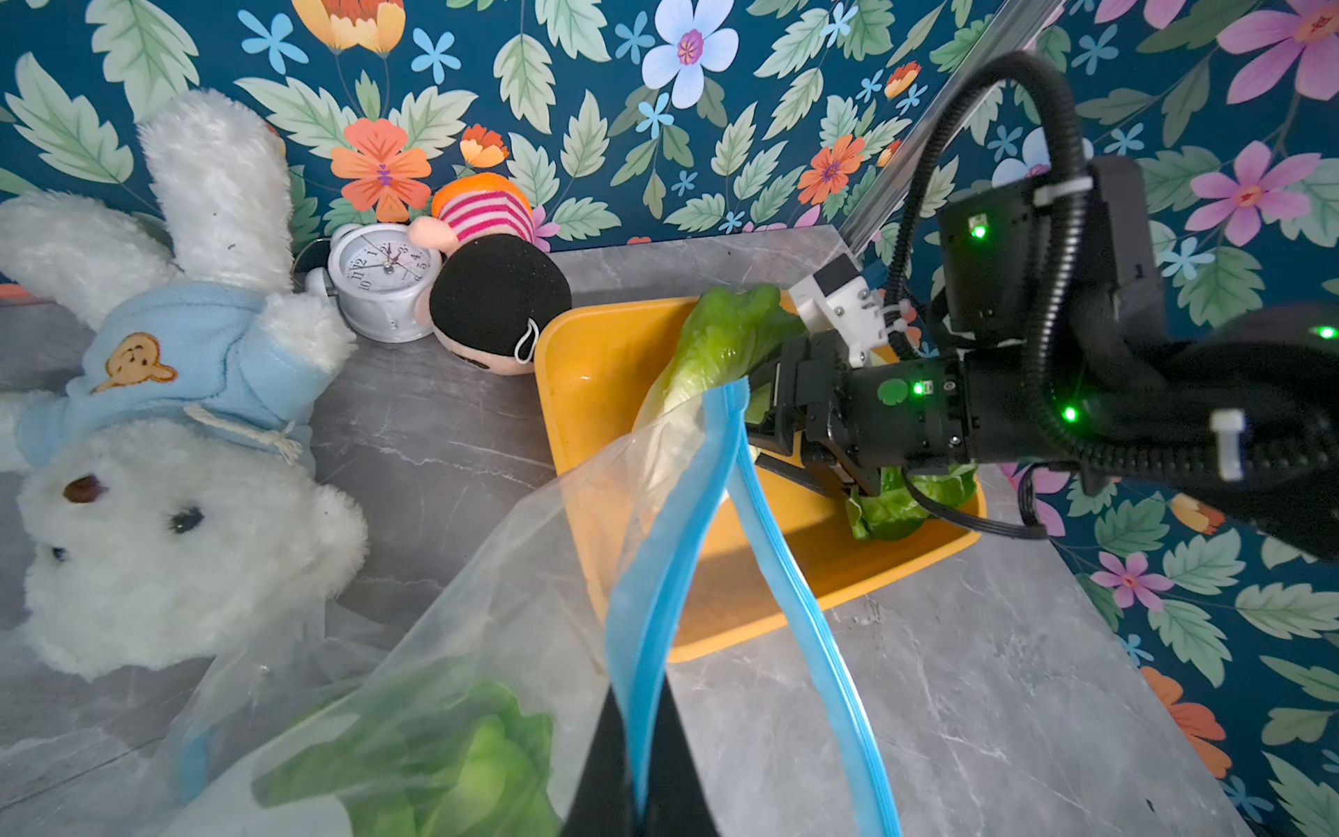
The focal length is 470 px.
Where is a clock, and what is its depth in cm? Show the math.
Location: (380, 279)
Opposite edges: (374, 340), (390, 223)
Size in the image = √((390 − 374)² + (340 − 223)²) = 118 px
Actual size ≈ 9.0 cm
Distance = focal length × actual size ÷ size in the image = 470 × 9.0 ÷ 118 = 35.8 cm
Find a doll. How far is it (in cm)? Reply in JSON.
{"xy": [497, 304], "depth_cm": 33.5}
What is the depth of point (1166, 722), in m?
0.439
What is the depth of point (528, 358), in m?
0.345
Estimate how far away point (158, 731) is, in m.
0.250
